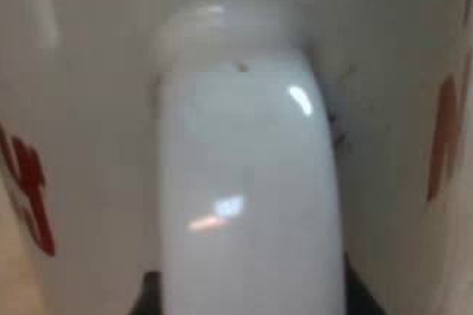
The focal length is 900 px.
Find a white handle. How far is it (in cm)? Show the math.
Location: (249, 208)
Opposite edges: (164, 240), (339, 234)
Size in the image = √((339 - 164)² + (240 - 234)²) = 175 px
Real size ≈ 1.7 cm
Distance = focal length × real size / size in the image = 900 × 1.7 / 175 = 8.7 cm
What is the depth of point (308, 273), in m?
0.083
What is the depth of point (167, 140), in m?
0.092
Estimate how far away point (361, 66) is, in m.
0.117
